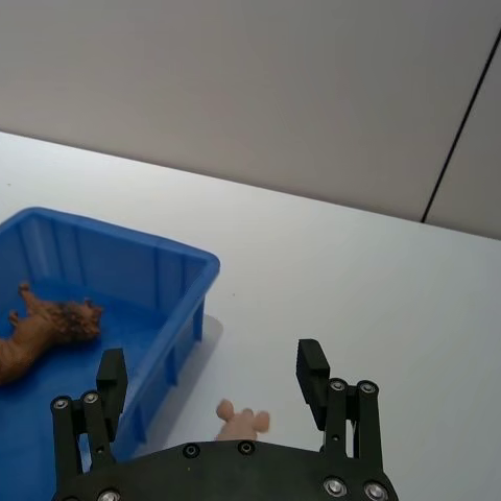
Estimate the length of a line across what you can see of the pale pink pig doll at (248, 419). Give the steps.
Actual span ≈ 2.7 cm
Edges: (221, 419), (269, 419)
Span in pixels = 269 − 221 = 48 px
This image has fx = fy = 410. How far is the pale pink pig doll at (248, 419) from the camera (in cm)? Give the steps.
Distance from the camera = focal length × actual span / span in pixels = 410 × 2.7 / 48 = 23.1 cm
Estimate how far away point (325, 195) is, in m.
0.531
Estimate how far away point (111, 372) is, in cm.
15.9
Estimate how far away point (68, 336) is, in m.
0.300
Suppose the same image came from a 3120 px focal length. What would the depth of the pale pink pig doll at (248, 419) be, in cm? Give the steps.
Distance from the camera = focal length × actual span / span in pixels = 3120 × 2.7 / 48 = 175.5 cm
